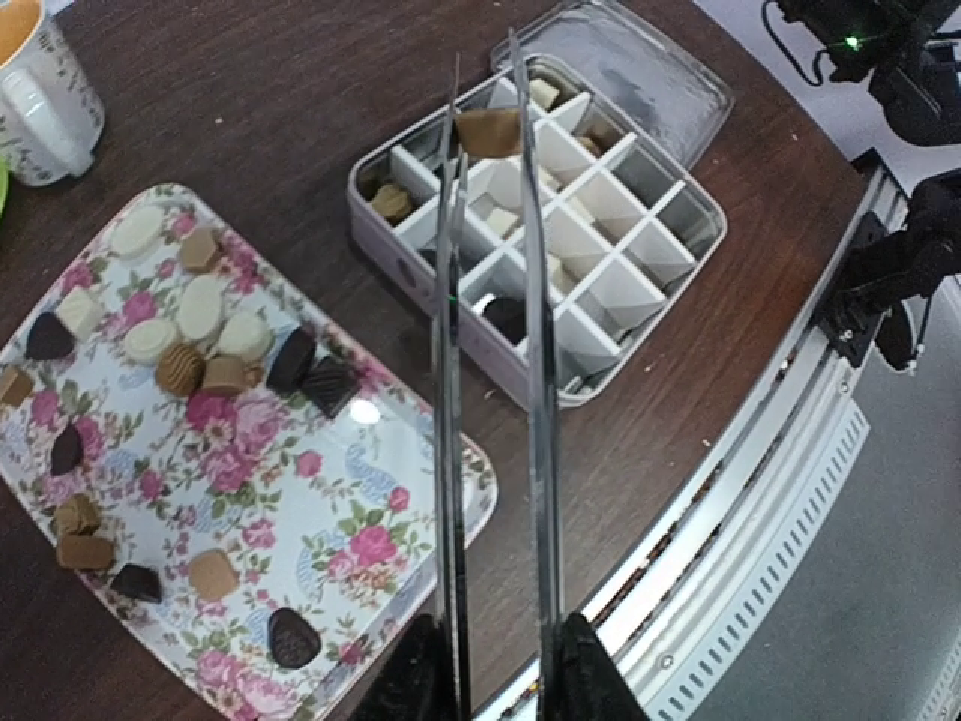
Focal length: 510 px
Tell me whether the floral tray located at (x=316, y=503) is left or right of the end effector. left
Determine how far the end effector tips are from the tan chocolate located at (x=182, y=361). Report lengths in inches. 9.0in
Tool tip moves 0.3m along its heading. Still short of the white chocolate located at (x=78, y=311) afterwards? no
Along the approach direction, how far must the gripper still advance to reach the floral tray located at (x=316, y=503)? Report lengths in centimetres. 14.6cm
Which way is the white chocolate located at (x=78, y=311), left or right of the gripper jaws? left
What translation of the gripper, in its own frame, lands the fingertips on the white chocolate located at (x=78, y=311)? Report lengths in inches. 10.1in left / 1.0in up / 6.5in forward
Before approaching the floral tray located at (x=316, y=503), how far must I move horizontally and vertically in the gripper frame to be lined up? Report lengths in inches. 4.0in left / 3.4in down
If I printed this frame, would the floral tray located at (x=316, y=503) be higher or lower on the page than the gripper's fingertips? higher
